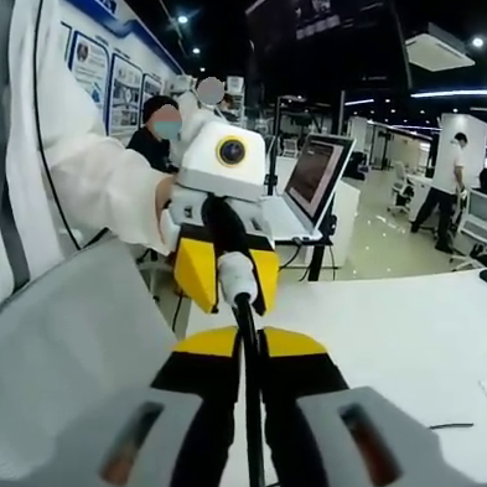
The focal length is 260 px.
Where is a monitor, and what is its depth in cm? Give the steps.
Pixel: (316, 176)
Opposite edges: (301, 210), (333, 136)
Span in the image = sqrt((333 - 301)^2 + (210 - 136)^2) = 81 px
Physical span: about 21.9 cm
Depth = focal length * physical span / span in the image = 260 * 21.9 / 81 = 70.3 cm
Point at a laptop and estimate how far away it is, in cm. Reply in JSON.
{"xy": [294, 213], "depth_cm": 74.2}
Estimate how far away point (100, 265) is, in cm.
29.6
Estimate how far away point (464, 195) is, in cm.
265.0
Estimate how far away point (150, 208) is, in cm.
28.0
